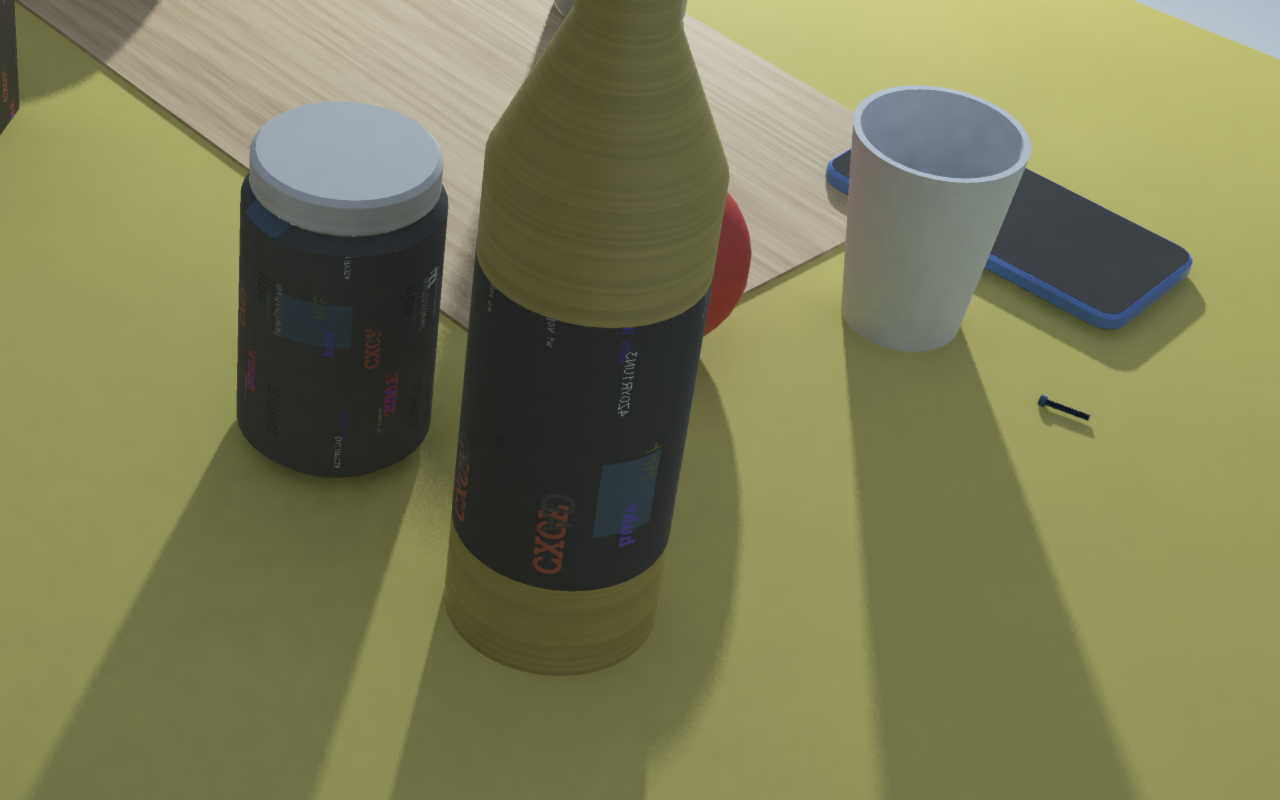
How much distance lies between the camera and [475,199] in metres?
1.043

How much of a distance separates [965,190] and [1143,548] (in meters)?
0.155

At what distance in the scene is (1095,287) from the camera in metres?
1.031

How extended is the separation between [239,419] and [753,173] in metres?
0.299

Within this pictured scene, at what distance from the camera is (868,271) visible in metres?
0.976

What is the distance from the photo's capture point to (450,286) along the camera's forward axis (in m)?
0.990

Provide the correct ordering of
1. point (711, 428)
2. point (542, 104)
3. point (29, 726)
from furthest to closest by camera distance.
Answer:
point (711, 428), point (29, 726), point (542, 104)

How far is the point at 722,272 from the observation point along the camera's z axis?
36.84 inches

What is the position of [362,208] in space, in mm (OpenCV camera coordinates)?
(-94, -65, 813)

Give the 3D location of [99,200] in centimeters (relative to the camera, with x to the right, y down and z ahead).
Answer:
(-22.9, -8.5, 101.2)

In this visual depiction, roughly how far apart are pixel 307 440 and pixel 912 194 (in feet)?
0.842

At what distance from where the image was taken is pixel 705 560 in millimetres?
878

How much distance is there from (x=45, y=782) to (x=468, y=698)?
14.2 centimetres

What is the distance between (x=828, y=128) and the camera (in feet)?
3.690

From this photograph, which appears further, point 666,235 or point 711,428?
point 711,428

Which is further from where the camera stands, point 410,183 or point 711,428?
point 711,428

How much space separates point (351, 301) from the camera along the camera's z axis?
2.731 ft
